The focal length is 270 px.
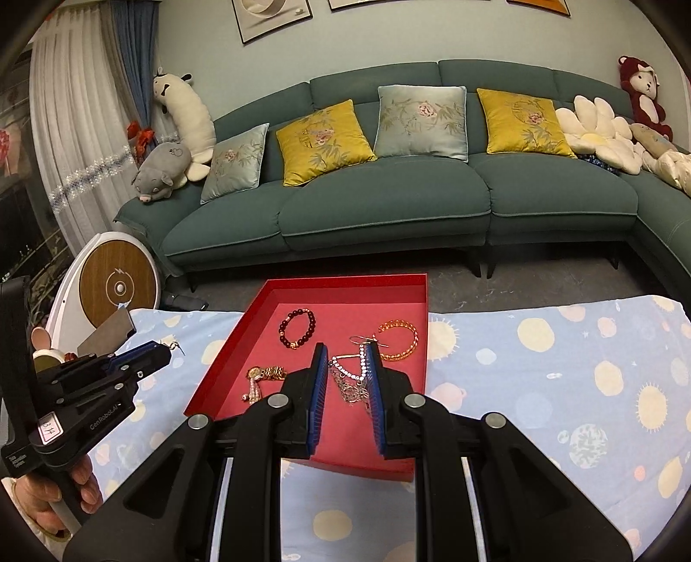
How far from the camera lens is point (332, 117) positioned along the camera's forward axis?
108.4 cm

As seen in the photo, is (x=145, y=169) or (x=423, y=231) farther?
(x=145, y=169)

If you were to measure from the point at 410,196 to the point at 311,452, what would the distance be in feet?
2.590

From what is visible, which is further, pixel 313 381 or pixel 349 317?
pixel 349 317

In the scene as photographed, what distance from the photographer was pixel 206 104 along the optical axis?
1.381m

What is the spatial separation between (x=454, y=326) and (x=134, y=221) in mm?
1467

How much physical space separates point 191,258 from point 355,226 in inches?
30.39

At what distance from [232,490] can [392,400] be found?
55mm

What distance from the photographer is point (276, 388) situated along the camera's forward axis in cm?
29.3

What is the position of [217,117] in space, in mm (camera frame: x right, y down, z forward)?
(-889, -1124, 1433)

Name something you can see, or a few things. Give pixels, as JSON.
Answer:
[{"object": "chain", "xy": [352, 381]}]

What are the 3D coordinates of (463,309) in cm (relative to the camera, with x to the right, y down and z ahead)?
(39.1, 9.8, 82.3)

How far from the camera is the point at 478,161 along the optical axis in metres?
0.857

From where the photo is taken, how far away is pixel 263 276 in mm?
1292

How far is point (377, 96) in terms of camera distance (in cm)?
111.4

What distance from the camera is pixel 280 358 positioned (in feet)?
1.089

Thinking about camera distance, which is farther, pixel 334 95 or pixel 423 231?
pixel 334 95

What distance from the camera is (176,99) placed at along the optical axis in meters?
1.242
